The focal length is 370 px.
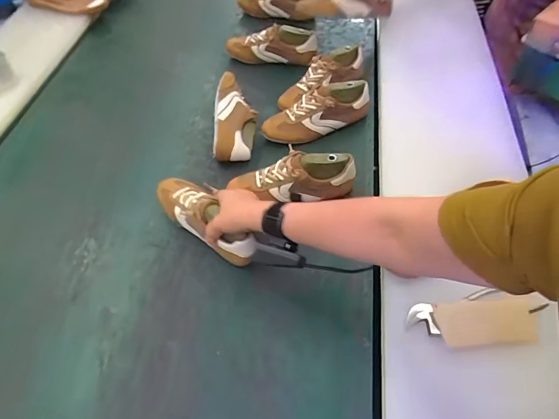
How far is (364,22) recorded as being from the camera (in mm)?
995

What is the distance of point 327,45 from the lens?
99.9 cm

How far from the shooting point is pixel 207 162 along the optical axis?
2.623 ft

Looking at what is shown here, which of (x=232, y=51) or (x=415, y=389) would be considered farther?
(x=232, y=51)

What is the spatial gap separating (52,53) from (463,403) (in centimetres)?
118.1

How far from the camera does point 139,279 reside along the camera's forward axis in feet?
2.129

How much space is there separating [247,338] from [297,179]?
281 mm

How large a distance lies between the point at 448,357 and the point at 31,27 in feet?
4.070

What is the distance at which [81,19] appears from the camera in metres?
1.089

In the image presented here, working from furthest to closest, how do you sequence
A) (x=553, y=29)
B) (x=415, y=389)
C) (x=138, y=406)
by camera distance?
(x=553, y=29) → (x=138, y=406) → (x=415, y=389)

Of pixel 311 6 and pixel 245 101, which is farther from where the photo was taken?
pixel 311 6

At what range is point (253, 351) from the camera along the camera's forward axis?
1.935 feet

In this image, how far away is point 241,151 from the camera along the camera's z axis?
2.475 feet

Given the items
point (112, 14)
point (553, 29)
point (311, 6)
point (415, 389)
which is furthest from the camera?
point (112, 14)

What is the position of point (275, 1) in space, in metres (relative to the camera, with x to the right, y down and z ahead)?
(-0.013, -0.592, 1.066)

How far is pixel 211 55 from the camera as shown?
1009 millimetres

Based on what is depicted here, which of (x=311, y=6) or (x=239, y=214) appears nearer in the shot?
(x=239, y=214)

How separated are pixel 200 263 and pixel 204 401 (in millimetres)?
210

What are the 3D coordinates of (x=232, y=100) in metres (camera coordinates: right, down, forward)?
(-0.103, -0.236, 0.805)

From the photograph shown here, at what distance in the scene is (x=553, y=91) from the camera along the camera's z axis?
33.00 inches

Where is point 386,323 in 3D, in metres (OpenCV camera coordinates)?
(0.149, 0.160, 0.528)

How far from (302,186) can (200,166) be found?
0.812 feet

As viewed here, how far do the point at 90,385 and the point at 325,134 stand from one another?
0.626m
